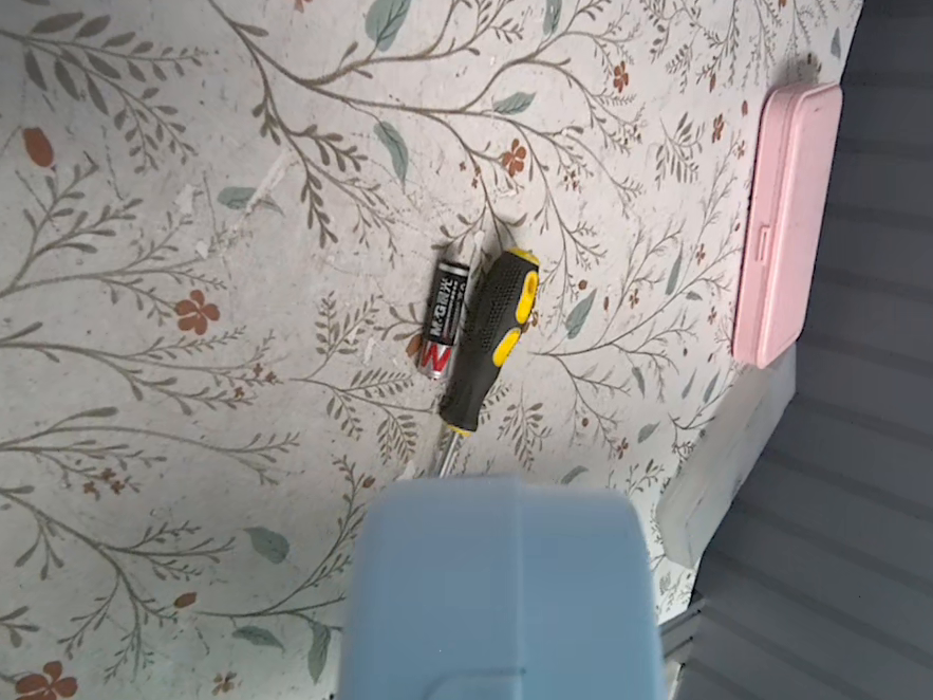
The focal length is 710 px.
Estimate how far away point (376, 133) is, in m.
0.260
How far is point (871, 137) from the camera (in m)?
0.634
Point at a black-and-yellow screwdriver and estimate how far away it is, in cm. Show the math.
Pixel: (507, 295)
Endpoints: (443, 434), (527, 253)
Size in the image = √((527 - 443)² + (434 - 253)²) = 200 px
Physical size ≈ 8.5 cm
Distance = focal length · physical size / size in the image = 710 · 8.5 / 200 = 30.2 cm
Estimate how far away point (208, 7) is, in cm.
20.3
